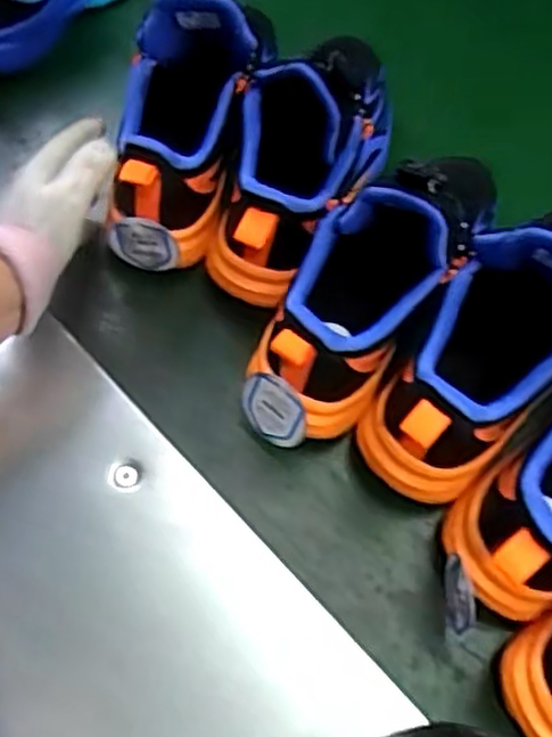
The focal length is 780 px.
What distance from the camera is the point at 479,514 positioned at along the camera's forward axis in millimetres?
446

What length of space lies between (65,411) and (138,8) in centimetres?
38.4

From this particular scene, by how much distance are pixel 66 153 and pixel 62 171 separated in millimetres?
21

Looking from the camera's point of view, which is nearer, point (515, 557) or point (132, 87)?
point (515, 557)

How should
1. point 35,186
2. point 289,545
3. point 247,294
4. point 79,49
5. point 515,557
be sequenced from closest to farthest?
1. point 515,557
2. point 35,186
3. point 289,545
4. point 247,294
5. point 79,49

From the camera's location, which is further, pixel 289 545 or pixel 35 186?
pixel 289 545

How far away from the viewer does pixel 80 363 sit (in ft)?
1.606

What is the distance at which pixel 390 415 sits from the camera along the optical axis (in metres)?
0.487

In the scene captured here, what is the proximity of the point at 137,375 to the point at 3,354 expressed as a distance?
0.085 m

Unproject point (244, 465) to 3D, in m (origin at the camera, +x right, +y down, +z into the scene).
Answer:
(-0.020, 0.060, 0.489)

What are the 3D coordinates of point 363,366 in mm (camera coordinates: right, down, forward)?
(50, -2, 455)

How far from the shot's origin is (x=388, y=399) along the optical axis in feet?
1.578

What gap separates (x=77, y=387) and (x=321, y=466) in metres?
0.162

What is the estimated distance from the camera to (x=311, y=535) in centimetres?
47.3

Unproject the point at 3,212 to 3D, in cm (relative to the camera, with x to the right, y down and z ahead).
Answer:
(-15.0, -8.6, 41.7)

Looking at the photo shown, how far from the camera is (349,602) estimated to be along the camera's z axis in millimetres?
455

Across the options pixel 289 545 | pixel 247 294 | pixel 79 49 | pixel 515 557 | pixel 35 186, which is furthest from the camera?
pixel 79 49

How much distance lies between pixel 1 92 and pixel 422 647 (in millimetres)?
514

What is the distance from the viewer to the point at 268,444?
495 millimetres

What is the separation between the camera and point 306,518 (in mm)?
478

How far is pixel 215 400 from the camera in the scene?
1.653 feet

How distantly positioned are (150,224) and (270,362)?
118mm

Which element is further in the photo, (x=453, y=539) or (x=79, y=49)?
(x=79, y=49)
